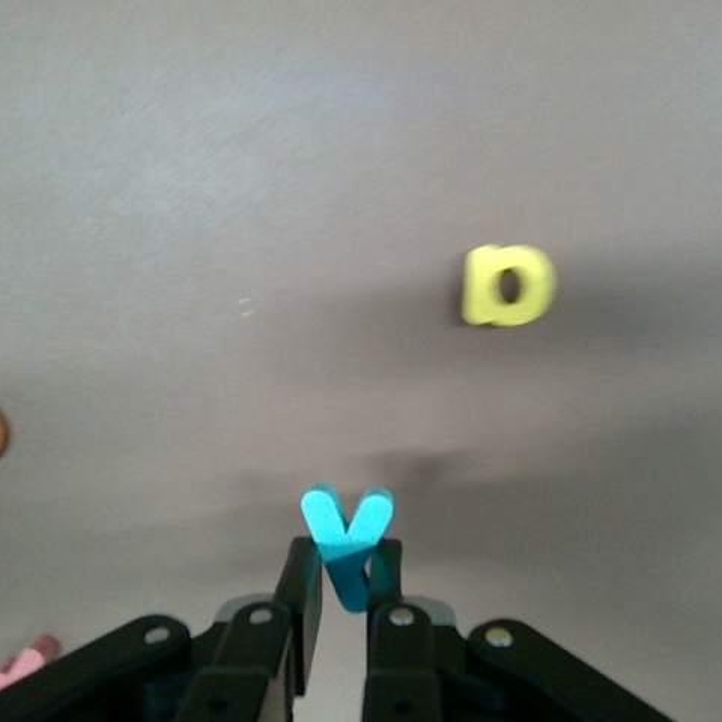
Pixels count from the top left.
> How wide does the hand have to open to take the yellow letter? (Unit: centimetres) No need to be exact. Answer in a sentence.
I'd put it at 3 centimetres.
